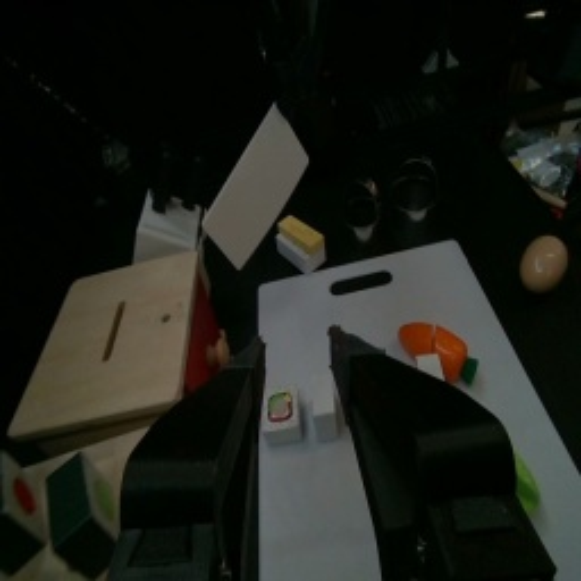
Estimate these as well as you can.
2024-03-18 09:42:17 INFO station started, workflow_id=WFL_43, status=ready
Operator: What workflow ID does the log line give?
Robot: The workflow ID is WFL_43.
Operator: Point [532, 464] vs the white cutting board located at [373, 321], which is nearer the lens? Answer in a sentence.
Robot: Of the two, point [532, 464] and the white cutting board located at [373, 321], the one nearest the camera is point [532, 464].
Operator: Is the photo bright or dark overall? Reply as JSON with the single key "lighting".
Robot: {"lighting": "dark"}
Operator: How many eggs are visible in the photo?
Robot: One egg
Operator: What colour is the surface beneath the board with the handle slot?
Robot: Black
Operator: how far apart point [312, 230] and the white cutting board located at [373, 321]
(in cm) Answer in a sentence.
Robot: The direct distance between point [312, 230] and the white cutting board located at [373, 321] works out to 14.5 centimeters.
Operator: As seen in the photo, which lies farther from the camera: point [493, 248] or point [566, 334]? Answer in a sentence.
Robot: Of the two, point [493, 248] and point [566, 334], the farther is point [493, 248].
